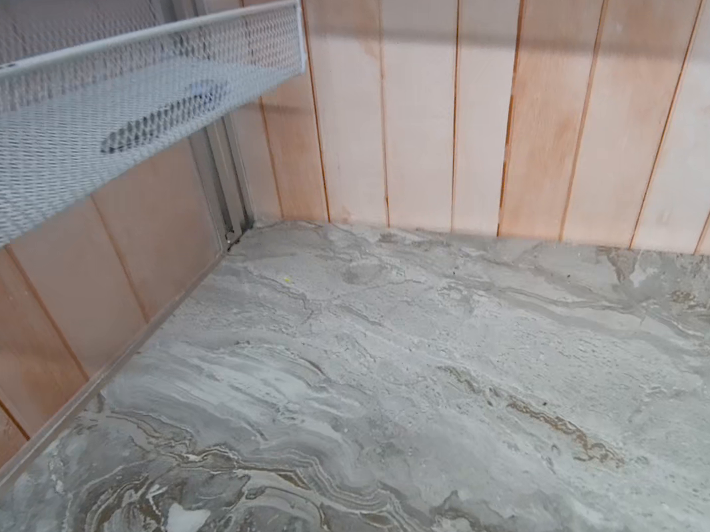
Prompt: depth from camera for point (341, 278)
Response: about 39.2 centimetres

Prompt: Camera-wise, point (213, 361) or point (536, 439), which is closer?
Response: point (536, 439)

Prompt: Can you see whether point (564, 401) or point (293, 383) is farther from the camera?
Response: point (293, 383)

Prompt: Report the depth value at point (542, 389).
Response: about 26.7 centimetres

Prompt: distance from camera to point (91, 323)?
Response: about 38.8 centimetres

